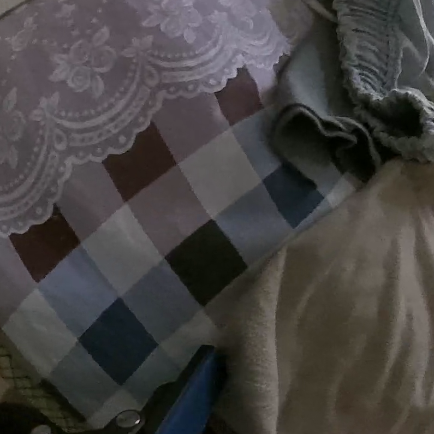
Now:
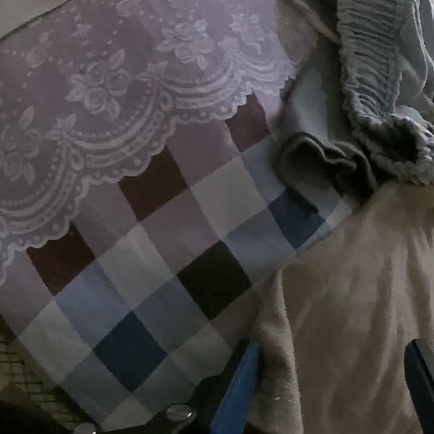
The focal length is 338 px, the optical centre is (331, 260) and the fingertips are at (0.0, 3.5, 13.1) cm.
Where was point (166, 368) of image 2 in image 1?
[157, 359]
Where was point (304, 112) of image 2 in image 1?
[301, 86]
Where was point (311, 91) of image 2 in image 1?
[309, 68]
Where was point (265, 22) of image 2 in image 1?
out of view
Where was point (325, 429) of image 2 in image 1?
[331, 424]
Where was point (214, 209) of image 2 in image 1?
[204, 186]
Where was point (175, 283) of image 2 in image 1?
[164, 267]
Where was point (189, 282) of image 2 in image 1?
[179, 265]
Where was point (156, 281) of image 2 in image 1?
[144, 265]
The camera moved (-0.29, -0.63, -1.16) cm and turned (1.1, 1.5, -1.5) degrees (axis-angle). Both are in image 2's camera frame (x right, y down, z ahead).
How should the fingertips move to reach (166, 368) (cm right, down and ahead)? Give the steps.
In image 1: (157, 359)
Lens distortion: noticeable, but triangulation still works here
With the camera's turn undone = (157, 359) rotated by (-1.1, -1.5, 1.5) degrees = (142, 363)
Disparity in x = 142 - 166 = -24 px
Pixels from centre = 142 - 331 = -189 px
Depth = (focal length * move right - pixels from centre * move ahead) / disparity = (338 * (-0.29) - (-189) * (-1.16)) / (-24) = (-98.02 - 219.24) / (-24) = -317.26 / (-24) = 13.2 cm
Right of the camera ≈ -7.3 cm
Down from the camera ≈ 4.8 cm
From the fingertips = (right, down, depth) - fingertips = (-7.3, 4.8, 13.2) - (0.0, 3.5, 13.1) = (-7.3, 1.3, 0.1) cm
Would the fingertips close on that exact spot? no
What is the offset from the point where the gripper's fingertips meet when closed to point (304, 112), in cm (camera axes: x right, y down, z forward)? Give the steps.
In image 1: (301, 86)
Lens distortion: too large to triangulate
Depth ≈ 16.0 cm
Right of the camera ≈ -1.3 cm
Down from the camera ≈ -7.5 cm
From the fingertips = (right, down, depth) - fingertips = (-1.3, -7.5, 16.0) - (0.0, 3.5, 13.1) = (-1.3, -11.0, 2.9) cm
Would the fingertips close on that exact spot? no
